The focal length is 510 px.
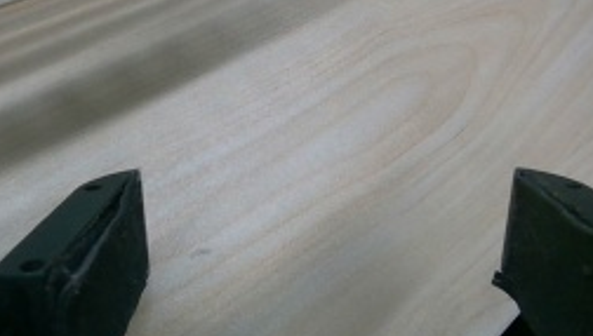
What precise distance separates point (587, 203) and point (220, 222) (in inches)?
2.91

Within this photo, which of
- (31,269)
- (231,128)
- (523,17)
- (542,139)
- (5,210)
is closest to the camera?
(31,269)

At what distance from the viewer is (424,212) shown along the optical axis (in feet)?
0.436

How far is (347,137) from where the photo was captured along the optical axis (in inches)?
5.42

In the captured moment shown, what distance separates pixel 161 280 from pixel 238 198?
0.026 m

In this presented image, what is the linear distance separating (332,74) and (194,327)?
7.9 centimetres

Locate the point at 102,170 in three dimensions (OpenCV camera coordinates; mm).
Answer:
(-45, 1, 117)

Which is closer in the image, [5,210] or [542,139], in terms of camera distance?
[5,210]

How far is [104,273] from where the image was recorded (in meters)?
0.074

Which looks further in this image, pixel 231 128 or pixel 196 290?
pixel 231 128

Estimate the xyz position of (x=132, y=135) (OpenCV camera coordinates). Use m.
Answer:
(-0.040, -0.008, 0.123)

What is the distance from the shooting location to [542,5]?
0.603ft

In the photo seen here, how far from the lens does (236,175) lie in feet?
0.409

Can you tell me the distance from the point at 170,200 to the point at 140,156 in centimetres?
1.4

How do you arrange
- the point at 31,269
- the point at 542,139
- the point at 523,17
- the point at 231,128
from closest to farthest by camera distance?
the point at 31,269
the point at 231,128
the point at 542,139
the point at 523,17

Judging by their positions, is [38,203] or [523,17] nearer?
[38,203]

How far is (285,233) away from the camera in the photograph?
0.121 meters

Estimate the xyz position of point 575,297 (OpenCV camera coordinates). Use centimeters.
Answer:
(4.1, 1.9, 7.6)

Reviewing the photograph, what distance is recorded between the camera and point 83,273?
67 mm

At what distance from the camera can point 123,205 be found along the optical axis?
83 millimetres

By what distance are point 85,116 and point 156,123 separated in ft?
0.055

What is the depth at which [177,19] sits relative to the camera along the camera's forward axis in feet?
0.463
